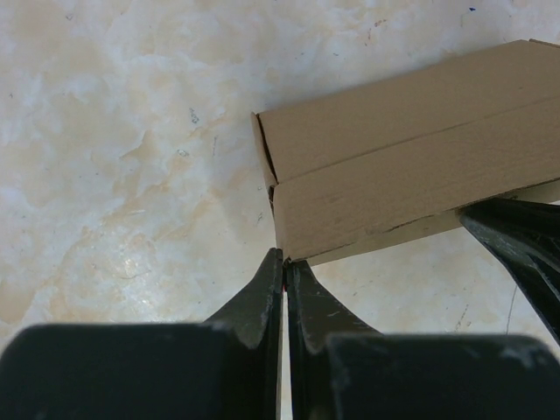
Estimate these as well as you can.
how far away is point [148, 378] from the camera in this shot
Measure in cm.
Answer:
3.1
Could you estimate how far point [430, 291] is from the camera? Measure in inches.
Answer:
10.9
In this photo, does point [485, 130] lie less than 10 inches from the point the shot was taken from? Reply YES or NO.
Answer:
YES
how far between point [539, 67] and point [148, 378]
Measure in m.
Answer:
0.226
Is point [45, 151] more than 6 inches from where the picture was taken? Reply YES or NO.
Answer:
YES
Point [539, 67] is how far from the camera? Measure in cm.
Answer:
18.6
